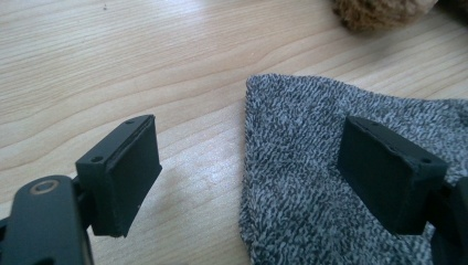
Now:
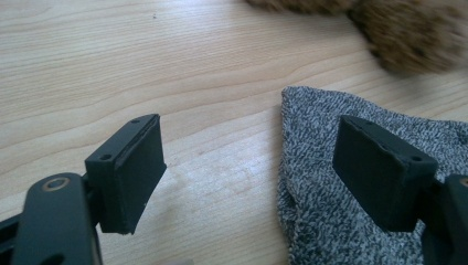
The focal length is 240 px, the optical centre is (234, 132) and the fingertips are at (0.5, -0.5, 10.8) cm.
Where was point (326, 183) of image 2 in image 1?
[291, 193]
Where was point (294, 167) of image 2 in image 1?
[255, 174]
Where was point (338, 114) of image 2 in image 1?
[310, 104]
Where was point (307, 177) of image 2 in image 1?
[270, 185]
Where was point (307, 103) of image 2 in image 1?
[273, 94]
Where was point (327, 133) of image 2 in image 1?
[297, 128]
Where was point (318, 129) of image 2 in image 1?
[286, 125]
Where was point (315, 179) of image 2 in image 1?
[280, 187]
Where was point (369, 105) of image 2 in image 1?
[349, 90]
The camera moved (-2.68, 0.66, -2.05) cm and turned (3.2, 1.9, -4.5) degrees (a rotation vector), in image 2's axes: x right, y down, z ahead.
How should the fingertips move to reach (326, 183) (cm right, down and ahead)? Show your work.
Same point in image 1: (291, 193)
Lens distortion: small
Corrected for the turn = (291, 193) rotated by (-3.2, -1.9, 4.5) degrees = (278, 211)
Disparity in x = 278 - 326 = -48 px
Pixels from centre = 278 - 234 = 44 px
Depth = (focal length × move right - pixels from centre × move ahead) / disparity = (240 × (-2.68) - 44 × (-2.05)) / (-48) = (-643.2 - (-90.2)) / (-48) = -553 / (-48) = 11.5 cm
Right of the camera = (x - centre x) × depth / focal length = (326 - 234) × 11.5 / 240 = 4.4 cm
Down from the camera = (y - centre y) × depth / focal length = (183 - 132) × 11.5 / 240 = 2.4 cm
From the fingertips = (right, down, depth) - fingertips = (4.4, 2.4, 11.5) - (0.5, -0.5, 10.8) = (3.9, 2.9, 0.7) cm
Between the fingers? no
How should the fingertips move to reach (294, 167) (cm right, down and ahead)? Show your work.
Same point in image 1: (255, 174)
Lens distortion: small
Corrected for the turn = (255, 174) rotated by (-3.2, -1.9, 4.5) degrees = (243, 189)
Disparity in x = 243 - 294 = -51 px
Pixels from centre = 243 - 234 = 9 px
Depth = (focal length × move right - pixels from centre × move ahead) / disparity = (240 × (-2.68) - 9 × (-2.05)) / (-51) = (-643.2 - (-18.45)) / (-51) = -624.75 / (-51) = 12.2 cm
Right of the camera = (x - centre x) × depth / focal length = (294 - 234) × 12.2 / 240 = 3.0 cm
Down from the camera = (y - centre y) × depth / focal length = (167 - 132) × 12.2 / 240 = 1.8 cm
From the fingertips = (right, down, depth) - fingertips = (3.0, 1.8, 12.2) - (0.5, -0.5, 10.8) = (2.5, 2.3, 1.4) cm
Between the fingers? no
